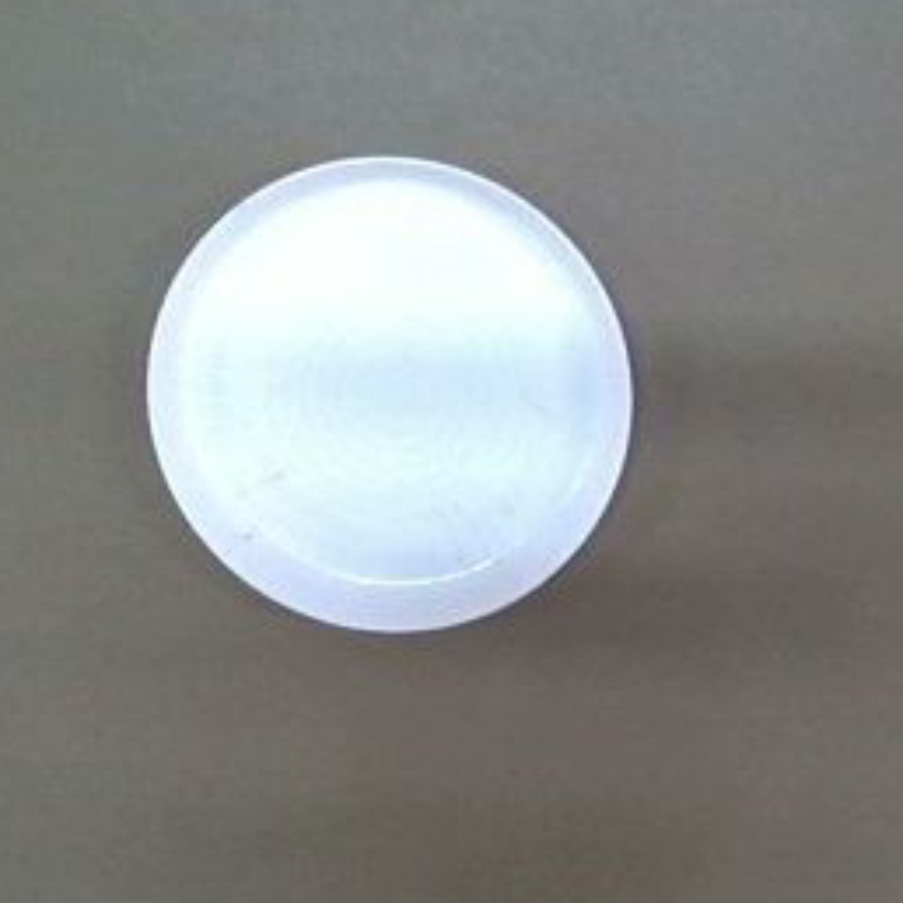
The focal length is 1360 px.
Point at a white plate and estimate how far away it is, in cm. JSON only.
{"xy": [386, 348], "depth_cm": 52.4}
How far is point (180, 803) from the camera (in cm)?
57.0
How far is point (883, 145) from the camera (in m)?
0.51
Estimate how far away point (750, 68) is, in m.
0.51
